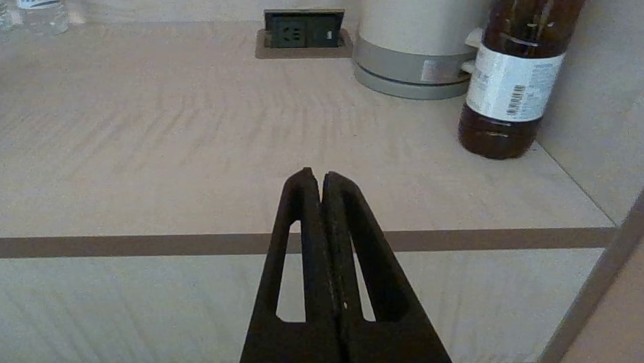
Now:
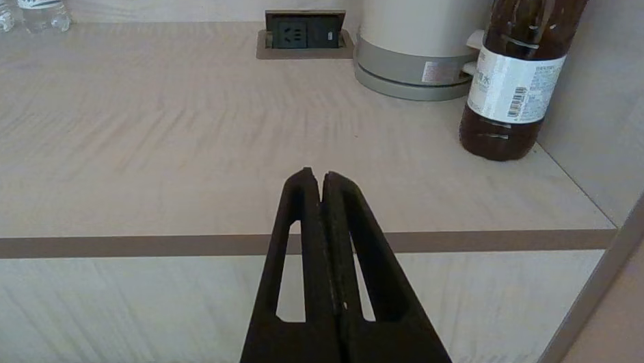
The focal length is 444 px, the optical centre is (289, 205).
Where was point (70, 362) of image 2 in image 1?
[69, 362]
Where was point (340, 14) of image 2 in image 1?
[339, 13]
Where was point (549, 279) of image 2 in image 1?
[549, 277]
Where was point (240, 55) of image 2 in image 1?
[240, 54]
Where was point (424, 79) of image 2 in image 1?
[422, 77]
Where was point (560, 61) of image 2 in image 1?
[559, 59]
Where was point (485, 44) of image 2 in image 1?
[484, 43]
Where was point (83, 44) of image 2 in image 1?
[82, 44]
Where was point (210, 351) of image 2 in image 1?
[210, 350]
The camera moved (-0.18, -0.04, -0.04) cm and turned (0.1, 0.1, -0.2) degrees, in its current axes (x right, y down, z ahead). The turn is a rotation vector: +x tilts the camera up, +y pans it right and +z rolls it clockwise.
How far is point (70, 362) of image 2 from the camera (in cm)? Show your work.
Same point in image 1: (69, 362)
Lens distortion: small
Without the rotation = (69, 362) rotated by (-0.1, -0.1, 0.2) degrees = (67, 362)
Shift in x = 67 - 70 = -3 px, too small to triangulate
Depth: about 37.9 cm
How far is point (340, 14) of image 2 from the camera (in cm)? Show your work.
Same point in image 1: (339, 13)
Lens distortion: small
Without the rotation = (339, 13) rotated by (-0.1, -0.1, 0.2) degrees = (339, 14)
Shift in x = 339 - 340 = -1 px, too small to triangulate
Depth: about 60.8 cm
